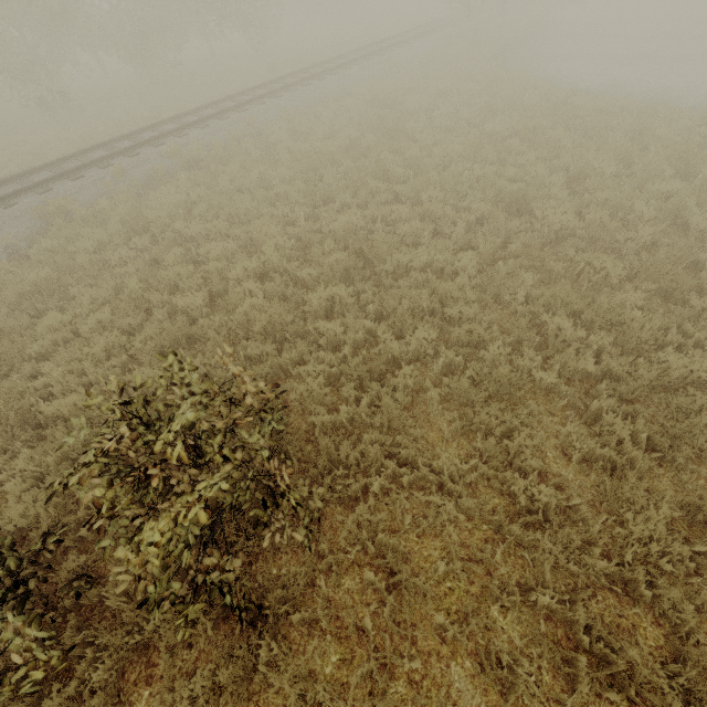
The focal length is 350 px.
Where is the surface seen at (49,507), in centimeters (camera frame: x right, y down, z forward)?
(-372, 188, 432)

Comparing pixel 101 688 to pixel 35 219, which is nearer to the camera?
pixel 101 688

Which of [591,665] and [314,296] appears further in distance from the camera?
[314,296]

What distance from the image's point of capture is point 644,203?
300 inches

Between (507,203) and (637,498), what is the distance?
262 inches

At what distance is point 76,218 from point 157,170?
3157 millimetres

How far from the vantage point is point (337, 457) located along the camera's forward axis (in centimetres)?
486

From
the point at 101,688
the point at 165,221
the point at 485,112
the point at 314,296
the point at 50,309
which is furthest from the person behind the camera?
the point at 485,112

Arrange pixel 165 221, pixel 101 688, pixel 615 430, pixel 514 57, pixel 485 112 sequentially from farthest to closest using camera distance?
1. pixel 514 57
2. pixel 485 112
3. pixel 165 221
4. pixel 615 430
5. pixel 101 688

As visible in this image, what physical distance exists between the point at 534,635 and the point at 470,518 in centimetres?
115

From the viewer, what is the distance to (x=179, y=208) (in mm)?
9562

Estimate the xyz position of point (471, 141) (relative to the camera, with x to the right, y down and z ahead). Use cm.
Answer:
(370, -665, 1111)

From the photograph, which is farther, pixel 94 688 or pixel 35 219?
pixel 35 219

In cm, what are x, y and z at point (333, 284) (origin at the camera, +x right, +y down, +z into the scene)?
(-37, -124, 636)

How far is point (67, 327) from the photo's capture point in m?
6.79

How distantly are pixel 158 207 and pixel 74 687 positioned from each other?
992 centimetres

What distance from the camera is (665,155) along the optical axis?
9.01 m

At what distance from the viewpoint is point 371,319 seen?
639 cm

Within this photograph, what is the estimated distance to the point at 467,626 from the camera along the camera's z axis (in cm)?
342

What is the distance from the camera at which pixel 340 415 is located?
16.4ft

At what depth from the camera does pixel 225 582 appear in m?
2.95

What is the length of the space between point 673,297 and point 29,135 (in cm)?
2403
